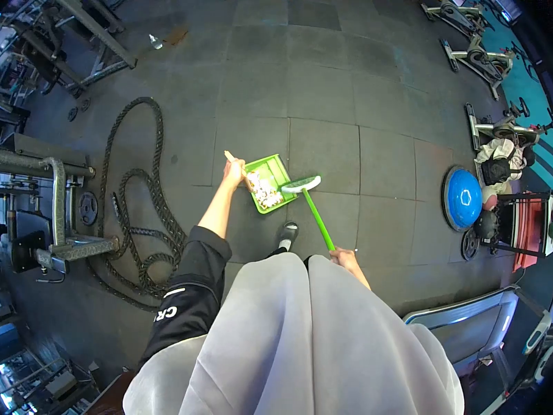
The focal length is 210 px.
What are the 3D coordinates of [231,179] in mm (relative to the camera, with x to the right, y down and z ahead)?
(-111, -70, 515)

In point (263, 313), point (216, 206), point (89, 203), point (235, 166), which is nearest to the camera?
point (263, 313)

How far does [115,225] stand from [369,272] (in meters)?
1.83

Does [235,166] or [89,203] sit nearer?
[235,166]

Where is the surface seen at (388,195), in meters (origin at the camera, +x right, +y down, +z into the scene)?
(0.771, -0.084, 1.324)

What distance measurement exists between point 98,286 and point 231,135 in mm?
1858

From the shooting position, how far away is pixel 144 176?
128.1 centimetres

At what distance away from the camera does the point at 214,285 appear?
0.31 meters

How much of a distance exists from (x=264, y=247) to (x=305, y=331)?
1.07 m

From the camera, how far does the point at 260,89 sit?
1.36 m

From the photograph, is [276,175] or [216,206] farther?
[276,175]

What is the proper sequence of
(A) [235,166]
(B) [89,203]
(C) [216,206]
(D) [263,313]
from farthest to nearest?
(B) [89,203], (A) [235,166], (C) [216,206], (D) [263,313]

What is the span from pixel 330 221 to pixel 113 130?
5.932ft

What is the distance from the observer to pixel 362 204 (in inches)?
52.87

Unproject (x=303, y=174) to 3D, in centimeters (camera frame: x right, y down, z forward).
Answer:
(17.7, -21.1, 136.1)

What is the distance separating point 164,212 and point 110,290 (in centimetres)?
91.7

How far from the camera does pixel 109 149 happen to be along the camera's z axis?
125.8 centimetres

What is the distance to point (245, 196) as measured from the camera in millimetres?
1300

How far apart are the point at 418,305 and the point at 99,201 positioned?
2626mm

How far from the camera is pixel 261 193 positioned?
133.2 cm

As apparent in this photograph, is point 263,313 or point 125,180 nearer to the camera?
point 263,313

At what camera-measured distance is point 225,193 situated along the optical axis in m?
0.49

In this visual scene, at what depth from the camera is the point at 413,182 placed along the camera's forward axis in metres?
1.33
